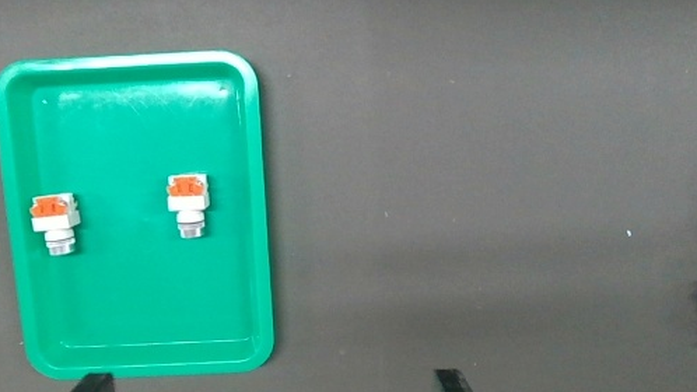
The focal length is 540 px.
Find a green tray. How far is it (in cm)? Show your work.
Pixel: (146, 301)
Edges: (123, 56), (143, 376)
Size in pixels = √((143 - 123)² + (376 - 56)²) = 321 px
True size ≈ 33.5 cm
Depth = focal length · true size / size in pixels = 540 · 33.5 / 321 = 56.4 cm
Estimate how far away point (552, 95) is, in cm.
56.0
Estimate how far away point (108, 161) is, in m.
0.57
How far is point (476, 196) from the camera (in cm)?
57.5
